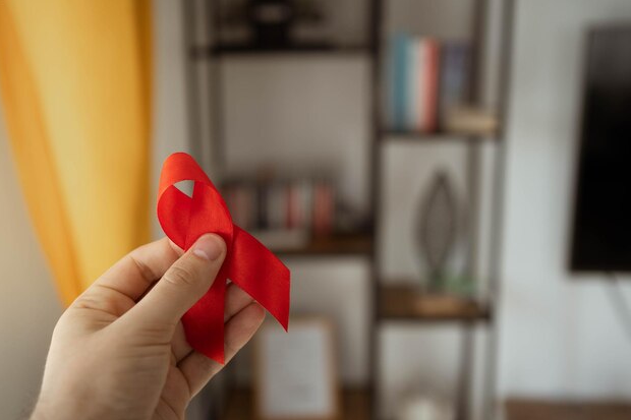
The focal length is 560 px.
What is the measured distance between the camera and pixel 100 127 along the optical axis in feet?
2.96

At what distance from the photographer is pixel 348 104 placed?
1.88 metres

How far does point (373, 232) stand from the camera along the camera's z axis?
67.3 inches

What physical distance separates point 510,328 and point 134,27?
1607mm

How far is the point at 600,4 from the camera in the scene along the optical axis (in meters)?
1.78

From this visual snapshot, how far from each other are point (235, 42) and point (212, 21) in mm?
96

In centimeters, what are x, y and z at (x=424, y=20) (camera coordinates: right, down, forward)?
(36, -62, 183)

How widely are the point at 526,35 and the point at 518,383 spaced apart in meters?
1.23

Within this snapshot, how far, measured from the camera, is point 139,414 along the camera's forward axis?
0.61 metres

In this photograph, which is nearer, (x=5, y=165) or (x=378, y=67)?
(x=5, y=165)

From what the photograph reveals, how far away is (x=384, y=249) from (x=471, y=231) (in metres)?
0.31

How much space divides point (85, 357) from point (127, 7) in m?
0.71

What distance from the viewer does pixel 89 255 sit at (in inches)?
33.2

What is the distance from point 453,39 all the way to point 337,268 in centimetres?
88

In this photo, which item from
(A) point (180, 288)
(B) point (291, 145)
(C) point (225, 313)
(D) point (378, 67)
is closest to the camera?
(A) point (180, 288)

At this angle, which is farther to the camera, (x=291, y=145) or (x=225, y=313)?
(x=291, y=145)

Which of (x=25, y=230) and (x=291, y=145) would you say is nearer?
(x=25, y=230)

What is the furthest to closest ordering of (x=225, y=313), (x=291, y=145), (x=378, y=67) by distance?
(x=291, y=145), (x=378, y=67), (x=225, y=313)

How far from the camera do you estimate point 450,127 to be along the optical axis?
1664 millimetres

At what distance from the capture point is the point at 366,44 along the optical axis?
169 cm

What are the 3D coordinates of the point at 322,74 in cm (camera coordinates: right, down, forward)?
(2, -45, 186)

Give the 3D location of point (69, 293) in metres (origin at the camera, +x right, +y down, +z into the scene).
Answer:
(-0.34, 0.12, 0.78)

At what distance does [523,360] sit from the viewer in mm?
2036
